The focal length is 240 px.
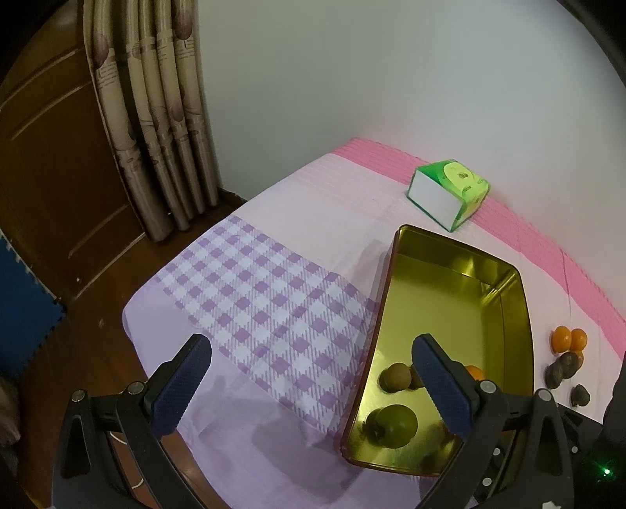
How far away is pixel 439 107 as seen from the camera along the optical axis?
1.183ft

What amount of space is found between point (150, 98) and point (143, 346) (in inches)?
32.66

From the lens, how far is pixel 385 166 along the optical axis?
429mm

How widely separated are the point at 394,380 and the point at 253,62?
2.650ft

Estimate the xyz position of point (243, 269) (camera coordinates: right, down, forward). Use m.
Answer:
(-0.075, 0.004, 0.260)

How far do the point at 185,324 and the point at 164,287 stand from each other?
58 mm

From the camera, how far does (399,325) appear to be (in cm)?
22.3

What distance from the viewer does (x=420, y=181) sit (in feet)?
1.06

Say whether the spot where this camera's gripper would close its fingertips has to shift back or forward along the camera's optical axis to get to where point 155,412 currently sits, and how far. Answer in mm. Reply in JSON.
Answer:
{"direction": "back", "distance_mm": 76}

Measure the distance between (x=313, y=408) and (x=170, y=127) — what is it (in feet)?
3.19

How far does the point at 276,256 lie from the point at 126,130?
783 mm

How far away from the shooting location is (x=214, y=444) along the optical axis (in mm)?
147

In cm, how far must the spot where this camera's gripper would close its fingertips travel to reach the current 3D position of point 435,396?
7.5

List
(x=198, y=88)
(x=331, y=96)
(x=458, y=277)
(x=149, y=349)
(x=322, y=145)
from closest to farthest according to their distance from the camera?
(x=149, y=349) < (x=458, y=277) < (x=331, y=96) < (x=322, y=145) < (x=198, y=88)

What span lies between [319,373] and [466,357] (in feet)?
0.51

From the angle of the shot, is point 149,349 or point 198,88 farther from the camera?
point 198,88

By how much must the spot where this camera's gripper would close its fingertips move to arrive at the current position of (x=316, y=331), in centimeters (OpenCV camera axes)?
(0.5, 2.5, 8.7)

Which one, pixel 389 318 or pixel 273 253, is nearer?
pixel 389 318

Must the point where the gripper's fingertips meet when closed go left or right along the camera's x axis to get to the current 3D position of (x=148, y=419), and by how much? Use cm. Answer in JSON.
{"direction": "left", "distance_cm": 5.1}

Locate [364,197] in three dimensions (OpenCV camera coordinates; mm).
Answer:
(80, -106, 354)

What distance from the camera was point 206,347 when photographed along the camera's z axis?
0.322 ft

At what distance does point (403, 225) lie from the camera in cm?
24.5

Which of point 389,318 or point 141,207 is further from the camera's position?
point 141,207

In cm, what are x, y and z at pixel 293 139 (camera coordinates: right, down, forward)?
(-5.5, -37.5, 64.8)

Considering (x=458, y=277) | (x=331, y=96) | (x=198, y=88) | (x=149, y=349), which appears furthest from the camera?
(x=198, y=88)

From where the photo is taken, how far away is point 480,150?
1.190ft

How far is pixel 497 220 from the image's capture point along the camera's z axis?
355 millimetres
